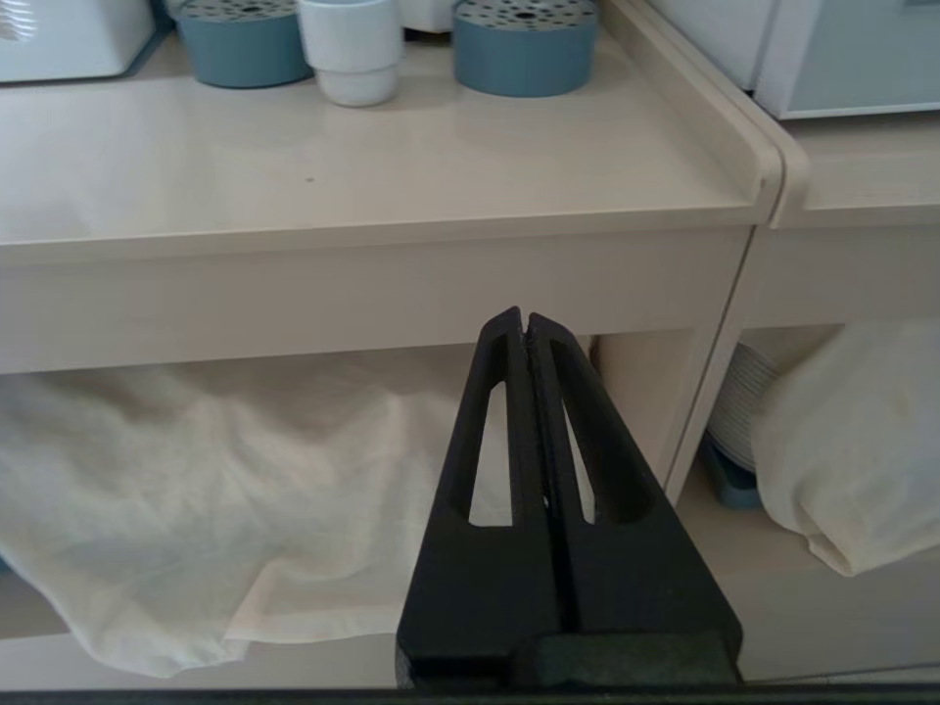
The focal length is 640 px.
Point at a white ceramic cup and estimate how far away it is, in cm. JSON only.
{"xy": [350, 47], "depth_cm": 45.9}
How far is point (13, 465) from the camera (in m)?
0.655
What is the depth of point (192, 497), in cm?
67.0
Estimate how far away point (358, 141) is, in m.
0.447
